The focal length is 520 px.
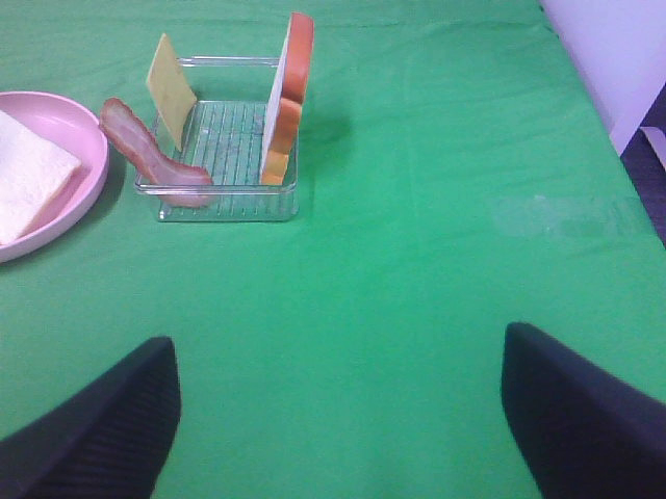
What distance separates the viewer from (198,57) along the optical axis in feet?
1.916

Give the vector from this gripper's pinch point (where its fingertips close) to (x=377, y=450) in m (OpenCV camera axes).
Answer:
(0.028, 0.113, 0.222)

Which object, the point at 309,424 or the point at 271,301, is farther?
the point at 271,301

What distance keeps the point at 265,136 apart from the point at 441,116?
198 millimetres

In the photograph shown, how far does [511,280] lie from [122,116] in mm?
344

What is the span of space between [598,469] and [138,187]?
414 millimetres

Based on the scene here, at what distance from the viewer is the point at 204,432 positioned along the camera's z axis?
347mm

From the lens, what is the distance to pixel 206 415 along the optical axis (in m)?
0.354

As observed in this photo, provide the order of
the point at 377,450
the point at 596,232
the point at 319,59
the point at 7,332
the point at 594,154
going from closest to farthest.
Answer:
the point at 377,450 < the point at 7,332 < the point at 596,232 < the point at 594,154 < the point at 319,59

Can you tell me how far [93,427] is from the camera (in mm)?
81

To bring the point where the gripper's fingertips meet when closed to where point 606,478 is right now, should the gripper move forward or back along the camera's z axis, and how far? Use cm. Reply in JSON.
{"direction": "back", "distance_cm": 4.0}

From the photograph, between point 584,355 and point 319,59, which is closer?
point 584,355

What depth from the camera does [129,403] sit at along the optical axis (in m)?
0.094

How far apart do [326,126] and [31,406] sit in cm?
35.9

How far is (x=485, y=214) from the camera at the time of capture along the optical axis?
0.477 meters

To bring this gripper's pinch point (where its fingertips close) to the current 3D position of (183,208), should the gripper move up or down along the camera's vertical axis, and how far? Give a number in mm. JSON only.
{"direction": "up", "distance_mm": 51}

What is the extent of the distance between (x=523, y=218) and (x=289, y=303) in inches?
8.96

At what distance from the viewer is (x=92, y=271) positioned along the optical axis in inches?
16.74

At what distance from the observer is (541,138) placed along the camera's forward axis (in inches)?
21.52

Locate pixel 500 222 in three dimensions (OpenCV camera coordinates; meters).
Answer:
(0.150, -0.007, 0.471)

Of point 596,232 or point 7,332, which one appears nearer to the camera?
point 7,332

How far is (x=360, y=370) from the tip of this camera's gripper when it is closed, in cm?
26.7

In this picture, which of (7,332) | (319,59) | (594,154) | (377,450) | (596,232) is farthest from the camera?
(319,59)

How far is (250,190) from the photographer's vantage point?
1.460 feet

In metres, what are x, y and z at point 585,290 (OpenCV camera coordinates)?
(0.205, 0.049, 0.428)

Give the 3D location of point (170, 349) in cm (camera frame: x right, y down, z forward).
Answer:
(-3.6, 2.6, 11.5)

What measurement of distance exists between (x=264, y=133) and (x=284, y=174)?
54 mm
